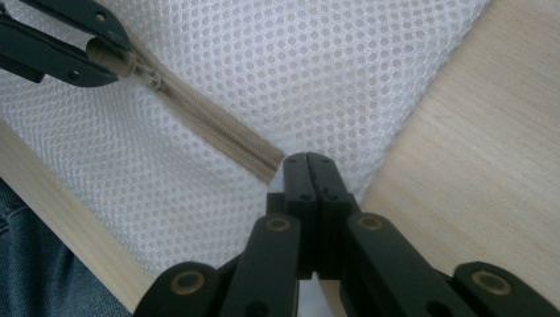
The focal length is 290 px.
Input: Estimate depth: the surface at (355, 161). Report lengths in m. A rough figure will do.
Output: 0.10 metres
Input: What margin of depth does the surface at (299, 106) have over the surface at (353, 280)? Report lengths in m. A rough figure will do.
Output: 0.04 metres
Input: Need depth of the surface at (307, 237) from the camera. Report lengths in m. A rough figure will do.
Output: 0.07 metres
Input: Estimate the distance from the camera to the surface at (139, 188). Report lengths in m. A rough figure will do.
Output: 0.12 metres
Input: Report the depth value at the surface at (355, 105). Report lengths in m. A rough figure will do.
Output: 0.10 metres
